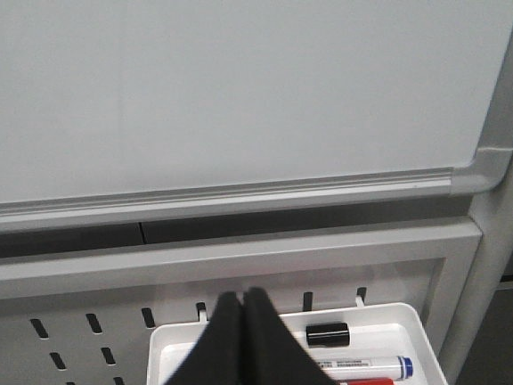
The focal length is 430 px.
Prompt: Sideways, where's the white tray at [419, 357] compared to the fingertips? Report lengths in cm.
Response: 14.2 centimetres right.

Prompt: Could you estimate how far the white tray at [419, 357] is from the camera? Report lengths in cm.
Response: ~35.3 centimetres.

